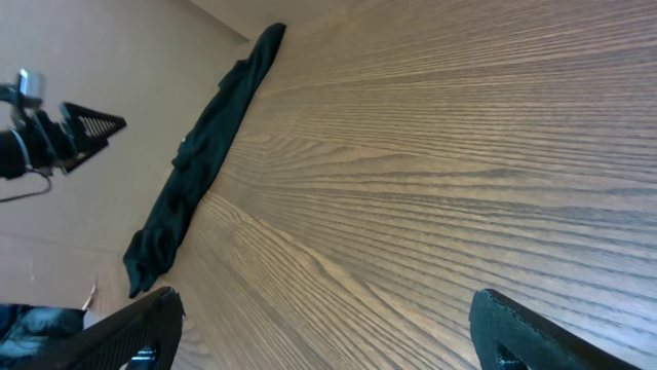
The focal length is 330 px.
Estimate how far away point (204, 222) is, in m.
0.562
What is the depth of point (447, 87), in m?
0.313
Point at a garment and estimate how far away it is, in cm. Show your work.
Pixel: (149, 256)
Edges: (129, 297), (258, 38)
Size in pixels = √((258 - 129)² + (297 - 38)²) = 289 px
Actual size ≈ 57.4 cm
Distance from the camera = focal length × actual size / size in pixels = 330 × 57.4 / 289 = 65.5 cm
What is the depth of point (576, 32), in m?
0.248
